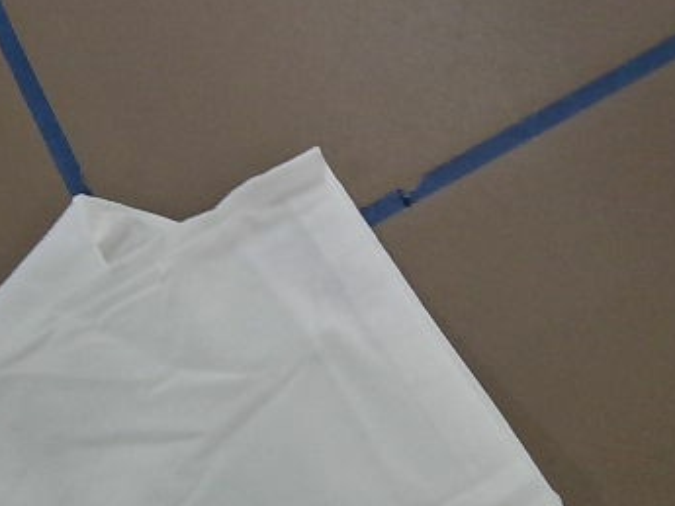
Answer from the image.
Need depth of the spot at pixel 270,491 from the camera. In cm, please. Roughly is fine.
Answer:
35
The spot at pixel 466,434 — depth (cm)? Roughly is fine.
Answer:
35
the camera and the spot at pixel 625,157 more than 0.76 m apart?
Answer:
No.
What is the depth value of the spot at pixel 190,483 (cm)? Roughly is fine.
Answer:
36
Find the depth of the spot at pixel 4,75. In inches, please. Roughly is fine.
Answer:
18
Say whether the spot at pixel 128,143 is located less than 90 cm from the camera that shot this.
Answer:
Yes.
